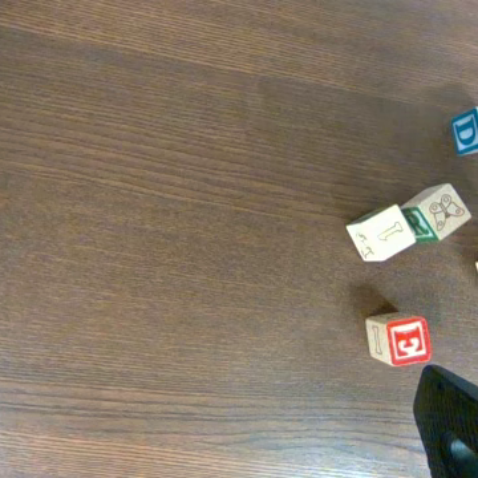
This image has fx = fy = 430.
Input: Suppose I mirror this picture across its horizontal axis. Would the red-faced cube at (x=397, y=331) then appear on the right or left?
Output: Right.
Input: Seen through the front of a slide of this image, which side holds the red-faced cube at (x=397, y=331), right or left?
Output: Right.
